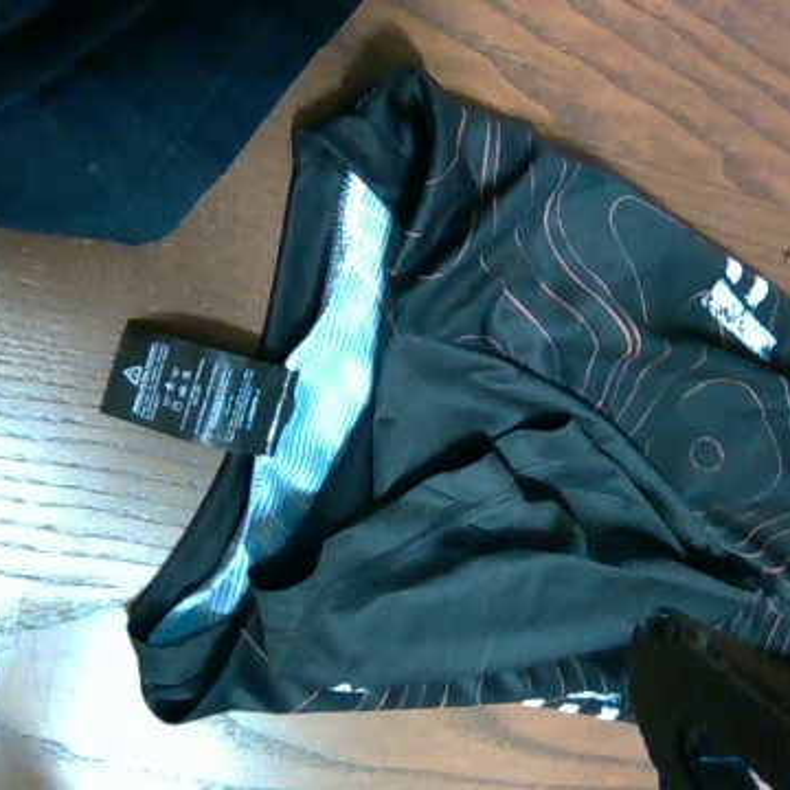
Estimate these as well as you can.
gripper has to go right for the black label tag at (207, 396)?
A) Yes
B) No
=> B
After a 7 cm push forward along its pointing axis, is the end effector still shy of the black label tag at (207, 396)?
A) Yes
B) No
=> A
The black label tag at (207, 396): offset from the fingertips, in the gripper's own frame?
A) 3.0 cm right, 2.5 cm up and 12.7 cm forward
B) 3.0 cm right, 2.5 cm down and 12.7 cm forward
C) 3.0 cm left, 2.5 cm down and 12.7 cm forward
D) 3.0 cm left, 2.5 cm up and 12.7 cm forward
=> C
